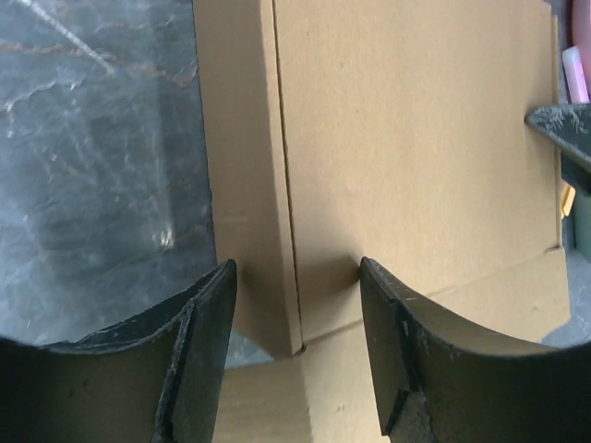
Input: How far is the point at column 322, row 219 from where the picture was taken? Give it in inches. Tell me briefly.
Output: The point at column 322, row 219 is at a depth of 5.4 in.
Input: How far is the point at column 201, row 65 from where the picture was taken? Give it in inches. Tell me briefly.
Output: The point at column 201, row 65 is at a depth of 6.6 in.
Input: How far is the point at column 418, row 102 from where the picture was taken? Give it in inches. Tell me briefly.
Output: The point at column 418, row 102 is at a depth of 6.7 in.
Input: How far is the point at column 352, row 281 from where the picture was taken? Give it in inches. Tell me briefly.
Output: The point at column 352, row 281 is at a depth of 5.7 in.
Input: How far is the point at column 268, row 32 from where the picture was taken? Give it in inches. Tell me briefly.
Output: The point at column 268, row 32 is at a depth of 4.8 in.
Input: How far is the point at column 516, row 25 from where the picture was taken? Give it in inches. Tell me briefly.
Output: The point at column 516, row 25 is at a depth of 9.1 in.
